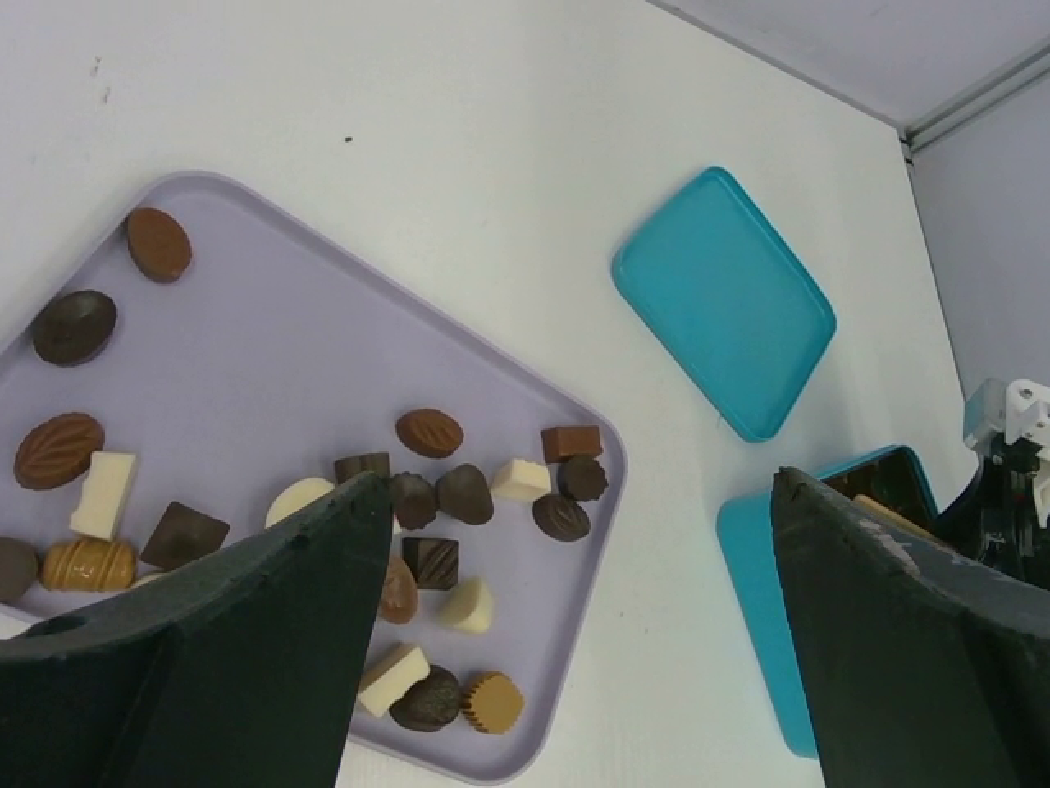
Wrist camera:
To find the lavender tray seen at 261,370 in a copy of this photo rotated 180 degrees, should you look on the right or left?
right
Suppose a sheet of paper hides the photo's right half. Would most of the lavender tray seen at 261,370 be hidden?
no
